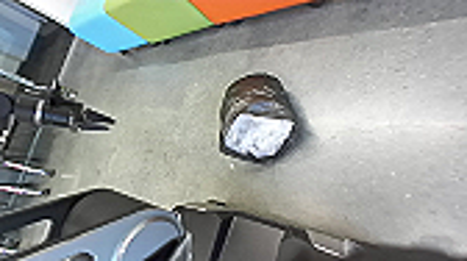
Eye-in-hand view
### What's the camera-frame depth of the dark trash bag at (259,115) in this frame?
82.9 cm

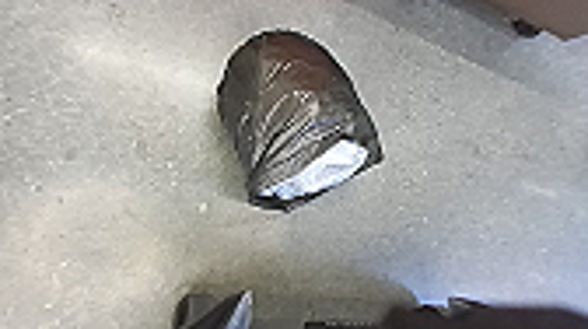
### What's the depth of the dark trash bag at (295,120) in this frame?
52.4 cm

